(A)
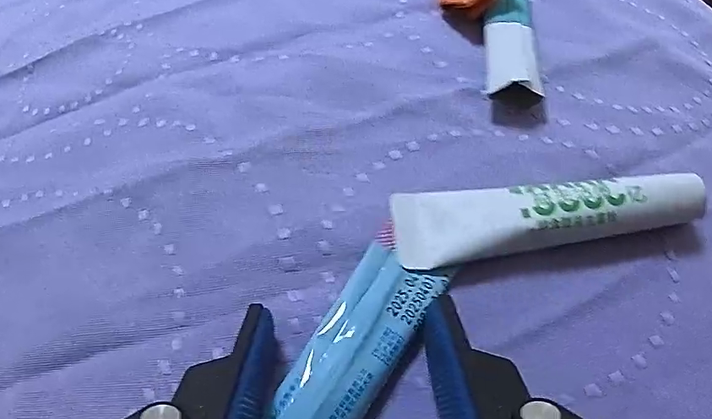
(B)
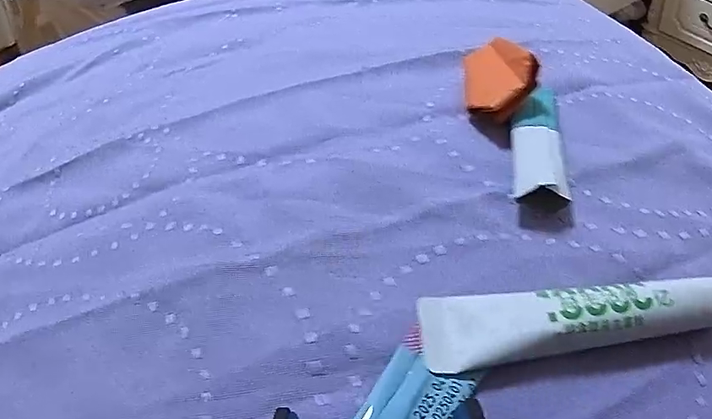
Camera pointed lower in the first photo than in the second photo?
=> yes
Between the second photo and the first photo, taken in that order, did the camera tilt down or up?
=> down
